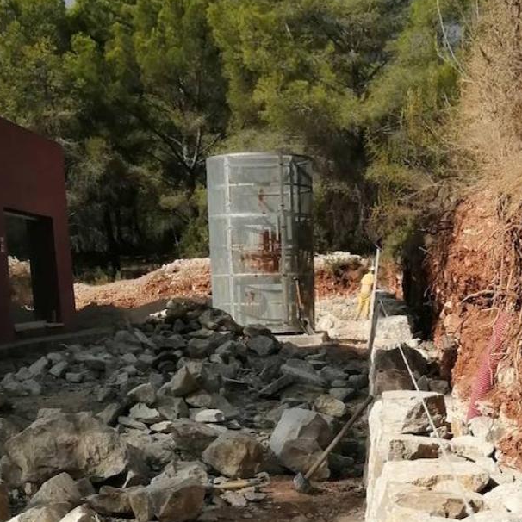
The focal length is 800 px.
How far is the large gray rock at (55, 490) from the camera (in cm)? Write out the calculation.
Opposite edges: (29, 498), (83, 497)
True size ≈ 34.0 cm
Size in the image = √((83 - 29)² + (498 - 497)²) = 54 px
Distance = focal length × true size / size in the image = 800 × 34.0 / 54 = 503.7 cm
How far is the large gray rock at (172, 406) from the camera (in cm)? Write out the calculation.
Opposite edges: (156, 407), (188, 407)
True size ≈ 32.4 cm
Size in the image = 188 - 156 = 32 px
Distance = focal length × true size / size in the image = 800 × 32.4 / 32 = 810.0 cm
